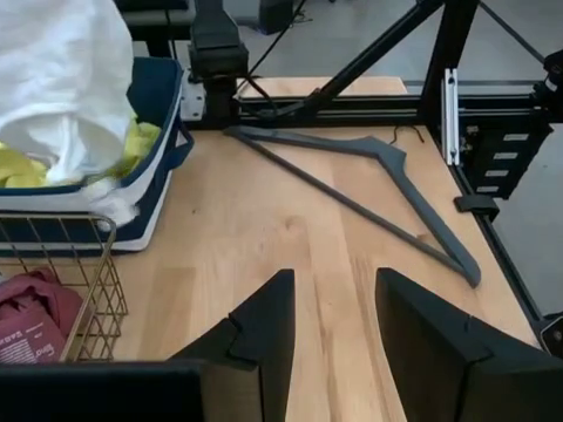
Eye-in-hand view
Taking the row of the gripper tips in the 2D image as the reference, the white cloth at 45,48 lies above it.
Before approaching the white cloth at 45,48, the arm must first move 23 cm left and 8 cm up.
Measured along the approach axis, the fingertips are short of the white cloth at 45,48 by 26 cm.
